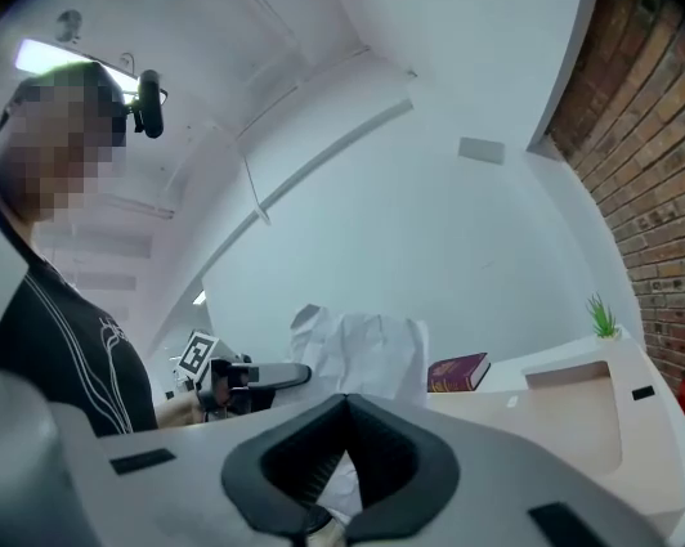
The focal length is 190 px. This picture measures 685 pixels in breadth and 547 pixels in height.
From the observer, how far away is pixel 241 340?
1.327m

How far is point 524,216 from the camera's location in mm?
671

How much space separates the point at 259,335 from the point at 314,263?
25.55 inches

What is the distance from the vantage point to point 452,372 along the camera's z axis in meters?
0.490

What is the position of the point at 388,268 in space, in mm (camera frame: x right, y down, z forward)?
(220, -26, 924)

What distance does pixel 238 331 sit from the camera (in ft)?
4.417

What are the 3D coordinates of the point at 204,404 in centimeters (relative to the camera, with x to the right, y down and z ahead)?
(-17.6, 16.0, 18.3)

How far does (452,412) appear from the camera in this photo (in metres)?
0.367

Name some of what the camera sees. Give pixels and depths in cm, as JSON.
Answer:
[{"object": "paper", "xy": [363, 353], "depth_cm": 24.5}]

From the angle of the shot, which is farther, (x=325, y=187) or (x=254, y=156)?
(x=254, y=156)

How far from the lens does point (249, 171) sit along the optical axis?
1434mm

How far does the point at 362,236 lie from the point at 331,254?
19.6cm

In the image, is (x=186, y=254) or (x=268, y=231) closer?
(x=268, y=231)

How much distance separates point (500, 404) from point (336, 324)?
40.5 cm

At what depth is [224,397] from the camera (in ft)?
0.647

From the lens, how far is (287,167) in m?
1.246

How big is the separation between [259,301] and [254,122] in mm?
1638

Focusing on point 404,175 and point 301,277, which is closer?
point 404,175
